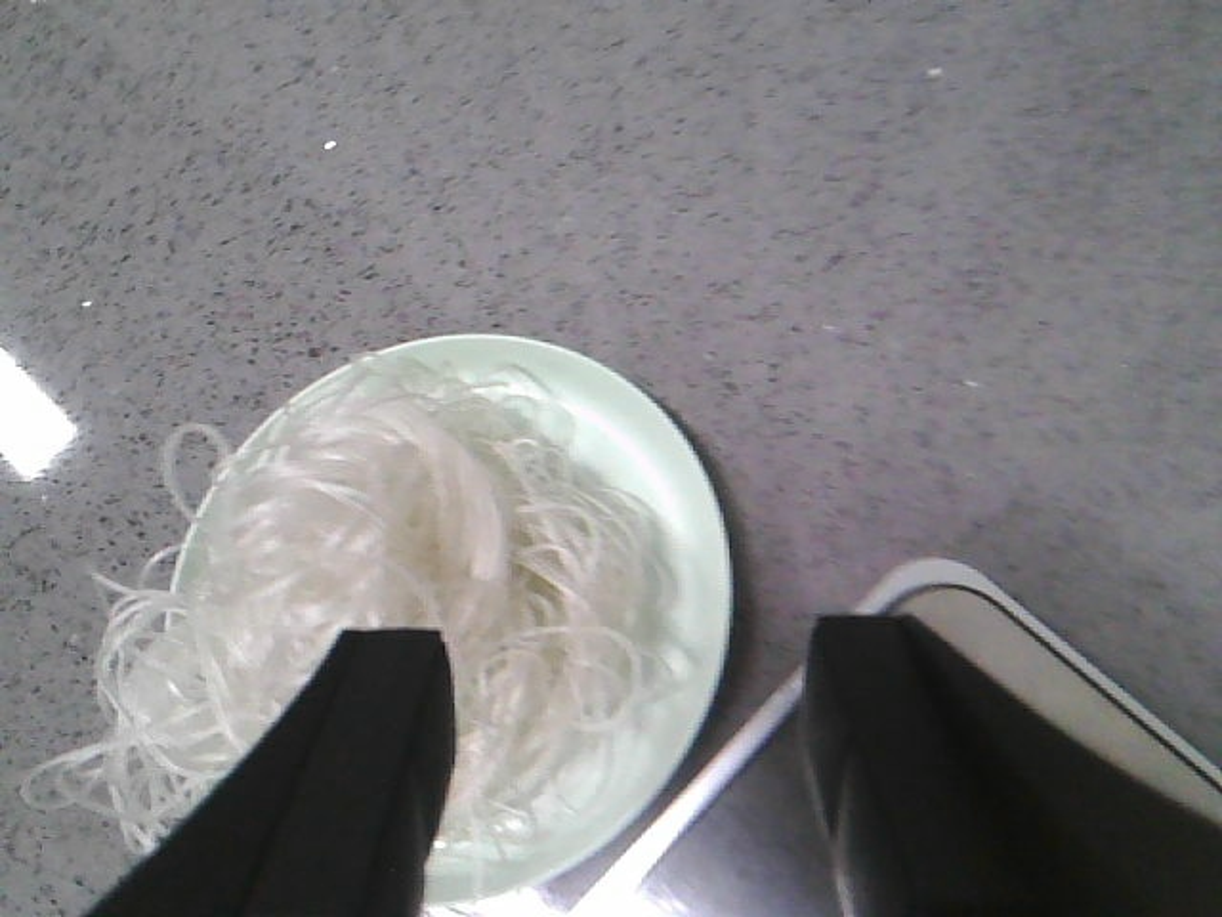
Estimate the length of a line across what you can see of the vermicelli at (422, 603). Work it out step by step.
Physical span ≈ 19.4 cm
Edges: (114, 605), (656, 602)
Span in the image = √((656 - 114)² + (605 - 602)²) = 542 px
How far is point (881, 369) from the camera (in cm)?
33.2
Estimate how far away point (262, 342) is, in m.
0.365
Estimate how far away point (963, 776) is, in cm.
8.2
